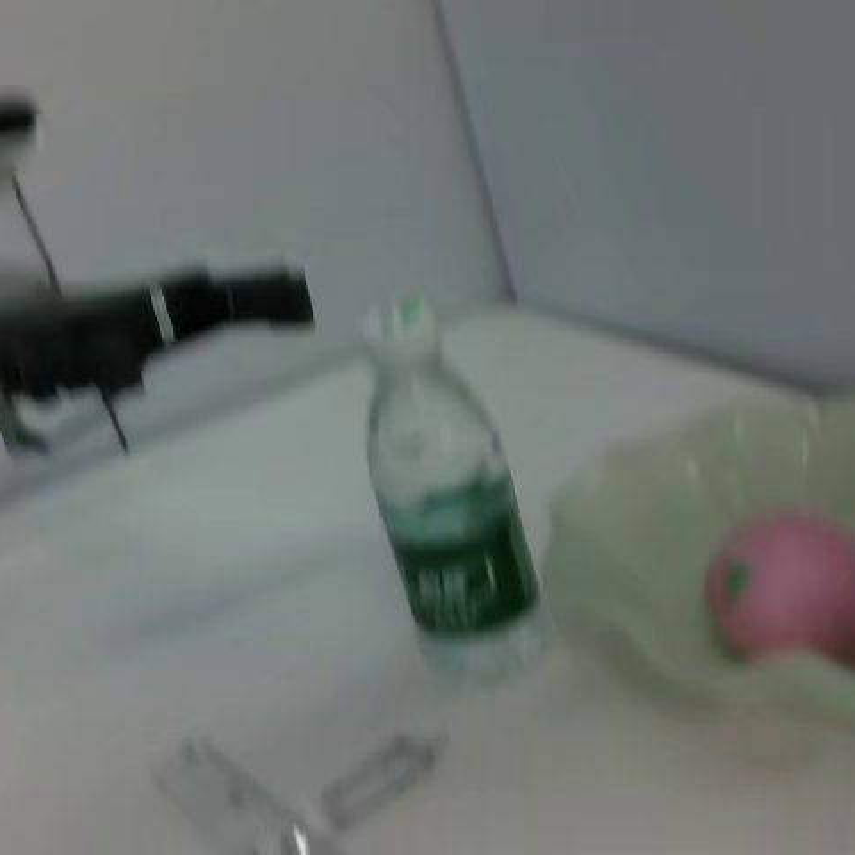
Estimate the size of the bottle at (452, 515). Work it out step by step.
Real size: about 15.0 cm
Edge pixels: (388, 312), (492, 640)
Apparent size = sqrt((492 - 388)^2 + (640 - 312)^2) = 344 px
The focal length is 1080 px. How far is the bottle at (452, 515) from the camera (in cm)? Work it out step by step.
Depth = focal length * real size / apparent size = 1080 * 15.0 / 344 = 47.1 cm
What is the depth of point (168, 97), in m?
0.801
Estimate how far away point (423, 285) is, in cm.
92.5
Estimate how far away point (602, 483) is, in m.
0.514
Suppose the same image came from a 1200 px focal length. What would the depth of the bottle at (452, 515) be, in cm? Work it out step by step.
Depth = focal length * real size / apparent size = 1200 * 15.0 / 344 = 52.3 cm
